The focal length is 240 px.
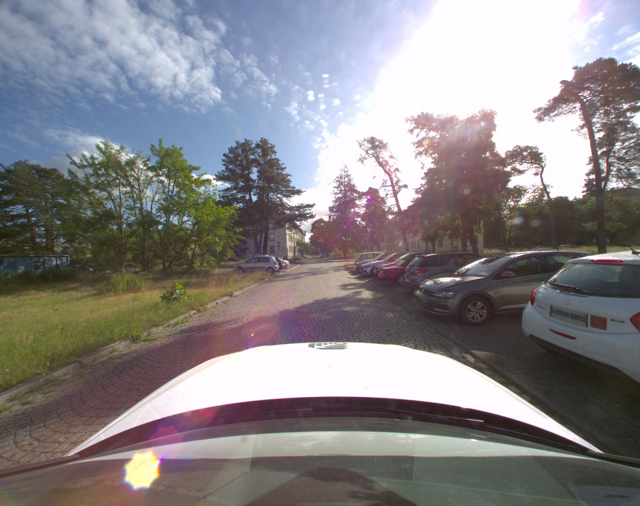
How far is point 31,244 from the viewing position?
41.7 metres

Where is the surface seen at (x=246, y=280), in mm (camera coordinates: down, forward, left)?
(1629, 13619, 4422)

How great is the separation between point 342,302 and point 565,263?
16.6 ft

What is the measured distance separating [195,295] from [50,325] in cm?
333

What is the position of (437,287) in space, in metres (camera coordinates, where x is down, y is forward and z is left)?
(0.79, 5.28, -2.48)

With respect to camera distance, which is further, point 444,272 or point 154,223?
point 154,223

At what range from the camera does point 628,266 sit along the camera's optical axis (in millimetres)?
2542

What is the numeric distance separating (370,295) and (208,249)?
13.3 meters

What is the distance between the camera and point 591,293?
2677mm

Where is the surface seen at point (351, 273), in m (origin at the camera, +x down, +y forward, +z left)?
(1.63, 17.96, -2.06)

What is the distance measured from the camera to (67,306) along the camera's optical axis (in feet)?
25.7

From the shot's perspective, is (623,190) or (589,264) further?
(623,190)

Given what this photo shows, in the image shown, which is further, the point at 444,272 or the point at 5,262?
the point at 5,262

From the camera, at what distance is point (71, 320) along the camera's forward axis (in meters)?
5.57

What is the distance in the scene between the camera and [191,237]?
57.5ft

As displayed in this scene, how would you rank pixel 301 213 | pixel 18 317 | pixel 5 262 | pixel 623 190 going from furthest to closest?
pixel 623 190 > pixel 301 213 > pixel 5 262 > pixel 18 317

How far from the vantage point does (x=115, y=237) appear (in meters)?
16.8

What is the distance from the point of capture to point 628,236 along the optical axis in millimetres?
74734

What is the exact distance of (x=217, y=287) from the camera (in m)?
9.86

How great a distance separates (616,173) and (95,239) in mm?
69081

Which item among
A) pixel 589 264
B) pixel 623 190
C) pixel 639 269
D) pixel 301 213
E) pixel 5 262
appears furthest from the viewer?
pixel 623 190

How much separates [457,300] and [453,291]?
0.20m

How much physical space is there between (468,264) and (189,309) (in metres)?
7.85
